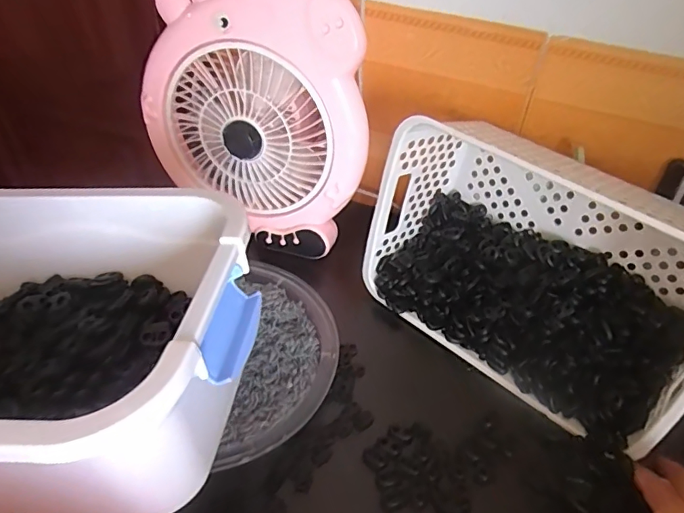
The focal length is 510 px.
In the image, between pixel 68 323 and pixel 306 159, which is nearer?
pixel 68 323

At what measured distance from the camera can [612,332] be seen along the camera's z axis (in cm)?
43.9

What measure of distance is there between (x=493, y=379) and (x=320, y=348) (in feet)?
0.551

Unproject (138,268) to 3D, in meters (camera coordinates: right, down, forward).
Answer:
(-0.150, 0.009, 0.383)

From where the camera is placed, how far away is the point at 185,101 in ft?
1.782

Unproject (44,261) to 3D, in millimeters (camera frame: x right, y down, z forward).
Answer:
(-219, 4, 389)

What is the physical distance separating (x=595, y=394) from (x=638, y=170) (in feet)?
0.816

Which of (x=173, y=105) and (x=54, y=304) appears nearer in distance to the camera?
(x=54, y=304)

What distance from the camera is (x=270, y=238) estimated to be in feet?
1.932

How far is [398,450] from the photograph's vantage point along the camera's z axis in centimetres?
42.5

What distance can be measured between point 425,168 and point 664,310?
0.255 meters

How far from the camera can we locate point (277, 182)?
0.556 m

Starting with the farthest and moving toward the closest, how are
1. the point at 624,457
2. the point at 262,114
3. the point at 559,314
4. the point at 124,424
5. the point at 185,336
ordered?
1. the point at 262,114
2. the point at 559,314
3. the point at 624,457
4. the point at 185,336
5. the point at 124,424

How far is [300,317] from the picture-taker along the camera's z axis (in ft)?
1.726

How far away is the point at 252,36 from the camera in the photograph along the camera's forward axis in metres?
0.481

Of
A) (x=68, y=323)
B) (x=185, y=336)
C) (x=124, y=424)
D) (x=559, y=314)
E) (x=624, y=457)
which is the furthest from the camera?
(x=559, y=314)

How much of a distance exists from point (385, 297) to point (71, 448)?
368mm

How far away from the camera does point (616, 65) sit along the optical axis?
465 mm

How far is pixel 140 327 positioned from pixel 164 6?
334 millimetres

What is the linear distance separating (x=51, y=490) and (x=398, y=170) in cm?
36.1

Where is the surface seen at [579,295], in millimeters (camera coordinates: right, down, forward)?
(221, 36, 463)

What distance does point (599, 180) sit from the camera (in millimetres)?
453

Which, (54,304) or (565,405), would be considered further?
(565,405)
